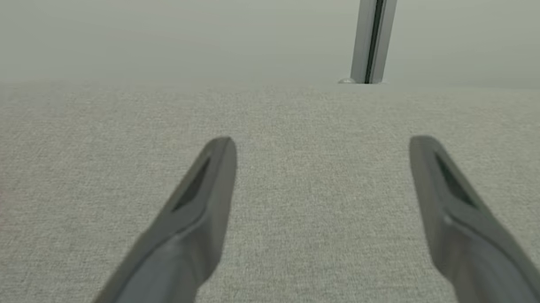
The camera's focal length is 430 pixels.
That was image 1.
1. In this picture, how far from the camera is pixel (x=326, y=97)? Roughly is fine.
Roughly 0.44 meters
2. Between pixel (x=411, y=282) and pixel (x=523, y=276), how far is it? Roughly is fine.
Roughly 0.19 meters
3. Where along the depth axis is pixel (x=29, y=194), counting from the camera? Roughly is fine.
Roughly 0.30 meters
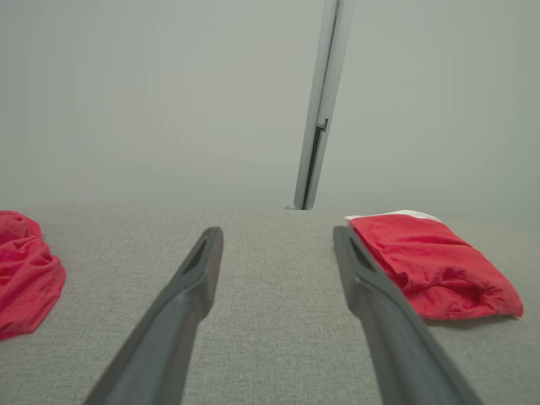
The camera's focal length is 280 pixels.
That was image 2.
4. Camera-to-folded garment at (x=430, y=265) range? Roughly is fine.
Roughly 0.28 meters
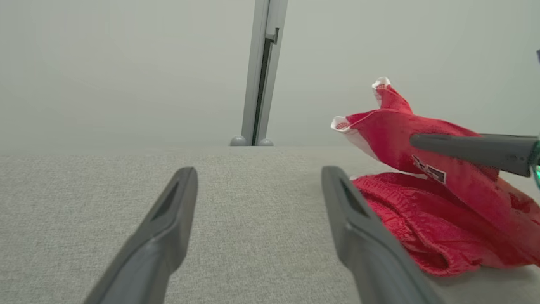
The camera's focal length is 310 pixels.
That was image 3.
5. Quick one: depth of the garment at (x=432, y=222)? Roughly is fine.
Roughly 0.26 meters
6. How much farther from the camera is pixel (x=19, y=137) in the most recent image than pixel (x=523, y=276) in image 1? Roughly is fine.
0.57 meters
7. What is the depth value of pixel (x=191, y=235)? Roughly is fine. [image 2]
Roughly 0.38 meters
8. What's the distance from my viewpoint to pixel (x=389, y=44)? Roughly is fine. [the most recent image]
Roughly 0.74 meters
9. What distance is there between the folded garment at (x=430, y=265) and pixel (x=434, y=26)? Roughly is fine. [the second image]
Roughly 0.68 meters
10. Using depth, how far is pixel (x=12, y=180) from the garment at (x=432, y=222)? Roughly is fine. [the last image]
Roughly 0.40 meters
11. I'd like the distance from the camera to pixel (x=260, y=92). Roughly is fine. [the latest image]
Roughly 0.74 meters
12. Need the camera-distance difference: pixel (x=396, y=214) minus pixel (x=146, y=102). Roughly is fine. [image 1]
Roughly -0.14 meters
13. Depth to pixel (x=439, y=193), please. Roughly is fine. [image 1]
Roughly 0.08 meters
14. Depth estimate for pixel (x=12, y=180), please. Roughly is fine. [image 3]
Roughly 0.30 meters
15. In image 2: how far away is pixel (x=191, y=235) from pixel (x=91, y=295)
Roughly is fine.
Roughly 0.14 meters
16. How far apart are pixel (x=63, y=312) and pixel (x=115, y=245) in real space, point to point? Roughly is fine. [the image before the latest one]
Roughly 0.11 meters
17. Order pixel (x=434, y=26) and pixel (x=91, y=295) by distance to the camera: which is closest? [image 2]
Pixel (x=91, y=295)
